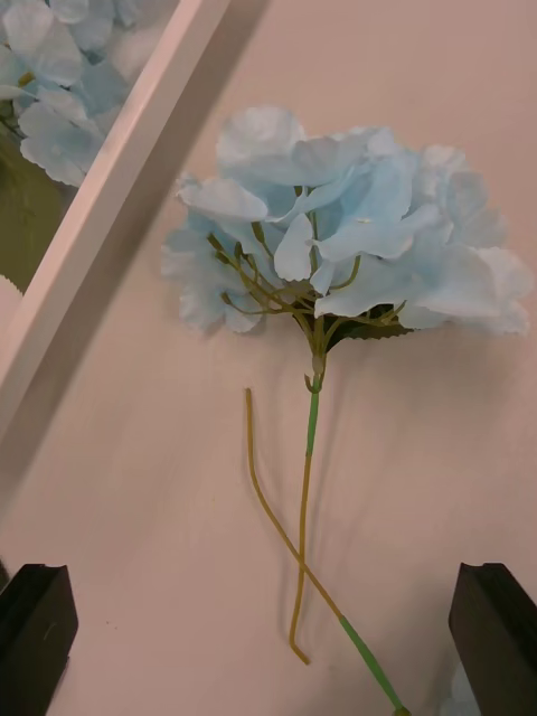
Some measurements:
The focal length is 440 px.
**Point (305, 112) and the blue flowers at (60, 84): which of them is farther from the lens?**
point (305, 112)

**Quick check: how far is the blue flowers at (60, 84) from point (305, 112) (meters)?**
0.141

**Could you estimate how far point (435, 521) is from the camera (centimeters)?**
24.9

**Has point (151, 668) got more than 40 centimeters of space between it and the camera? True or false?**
False

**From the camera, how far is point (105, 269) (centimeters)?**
28.4

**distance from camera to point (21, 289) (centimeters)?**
27.1

